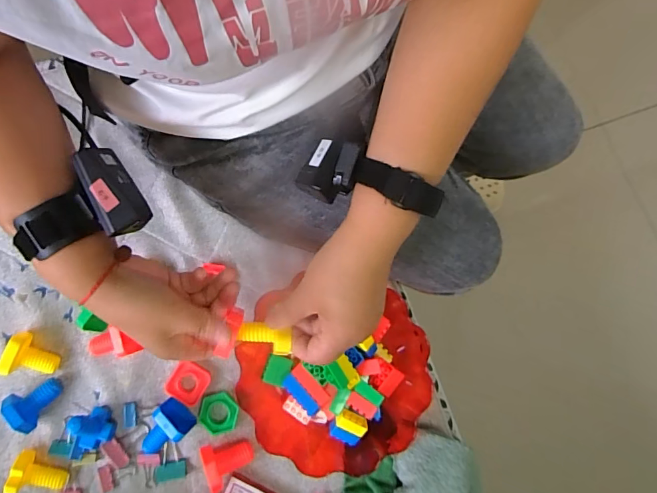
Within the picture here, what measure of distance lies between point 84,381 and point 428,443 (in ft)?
1.277

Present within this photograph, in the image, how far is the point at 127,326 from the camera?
0.309 m

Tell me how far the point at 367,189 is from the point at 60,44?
21.3cm

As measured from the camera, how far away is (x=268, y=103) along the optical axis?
33.2cm

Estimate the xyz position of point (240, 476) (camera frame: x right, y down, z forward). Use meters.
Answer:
(-0.101, 0.252, 0.474)

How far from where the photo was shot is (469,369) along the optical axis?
1.399 metres

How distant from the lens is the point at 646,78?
1.497m

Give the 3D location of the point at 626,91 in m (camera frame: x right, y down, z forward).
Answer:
(0.998, -0.535, 1.542)

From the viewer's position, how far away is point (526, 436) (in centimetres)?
126.0

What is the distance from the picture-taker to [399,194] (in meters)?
0.302

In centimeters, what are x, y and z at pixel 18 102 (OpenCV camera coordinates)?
(-22.4, -10.3, 27.4)

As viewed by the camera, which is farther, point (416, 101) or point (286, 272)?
point (286, 272)

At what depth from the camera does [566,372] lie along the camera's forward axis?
1179mm

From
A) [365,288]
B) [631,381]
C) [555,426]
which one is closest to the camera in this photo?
[365,288]

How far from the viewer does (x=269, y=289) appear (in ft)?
1.635

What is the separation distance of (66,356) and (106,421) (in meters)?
0.089

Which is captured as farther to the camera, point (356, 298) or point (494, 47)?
point (356, 298)

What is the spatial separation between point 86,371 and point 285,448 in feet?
0.802

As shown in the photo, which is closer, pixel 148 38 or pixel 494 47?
pixel 148 38

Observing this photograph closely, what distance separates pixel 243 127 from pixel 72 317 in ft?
1.079

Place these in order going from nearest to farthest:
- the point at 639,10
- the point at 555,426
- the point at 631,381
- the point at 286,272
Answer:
1. the point at 286,272
2. the point at 631,381
3. the point at 555,426
4. the point at 639,10

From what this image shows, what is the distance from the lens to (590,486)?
1131 mm

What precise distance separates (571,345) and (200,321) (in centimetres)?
111.9
